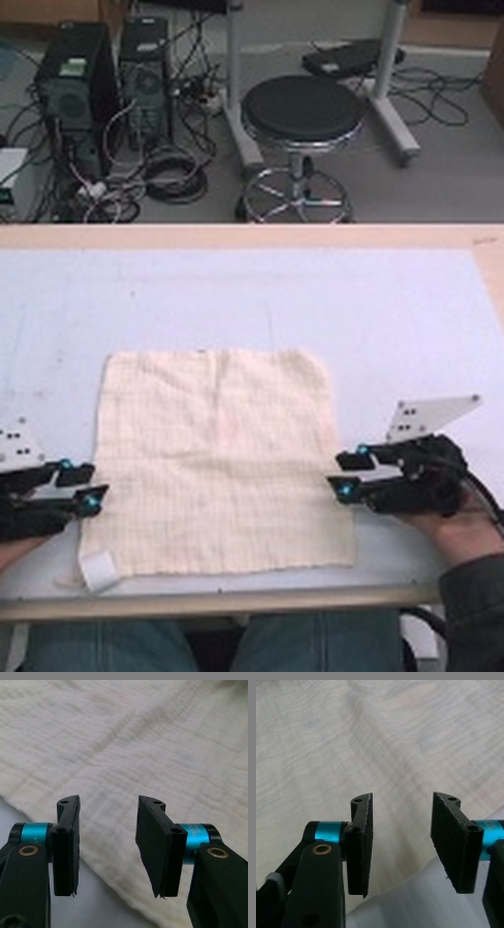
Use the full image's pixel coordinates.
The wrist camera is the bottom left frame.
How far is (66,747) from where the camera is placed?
176 millimetres

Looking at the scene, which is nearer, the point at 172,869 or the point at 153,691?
the point at 172,869

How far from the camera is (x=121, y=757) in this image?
0.601 feet

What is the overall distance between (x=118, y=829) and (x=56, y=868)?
0.251ft

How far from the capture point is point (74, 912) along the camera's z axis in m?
0.111

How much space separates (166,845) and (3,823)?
0.333 feet

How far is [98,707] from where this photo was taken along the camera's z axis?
0.217 meters

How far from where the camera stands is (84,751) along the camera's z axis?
0.178m

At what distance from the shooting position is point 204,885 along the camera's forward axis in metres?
0.068

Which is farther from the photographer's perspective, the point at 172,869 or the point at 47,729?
the point at 47,729

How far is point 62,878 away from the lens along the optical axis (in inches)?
2.83

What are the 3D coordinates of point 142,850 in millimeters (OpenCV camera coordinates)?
(7, 20, 100)

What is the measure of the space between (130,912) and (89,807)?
0.068m

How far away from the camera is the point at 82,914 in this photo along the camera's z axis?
0.112 meters

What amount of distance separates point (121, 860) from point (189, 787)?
0.083m

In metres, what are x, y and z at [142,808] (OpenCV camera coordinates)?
(0.007, 0.002, 0.101)

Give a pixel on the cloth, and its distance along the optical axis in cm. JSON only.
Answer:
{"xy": [126, 747], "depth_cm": 19.2}

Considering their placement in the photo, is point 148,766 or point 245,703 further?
point 245,703
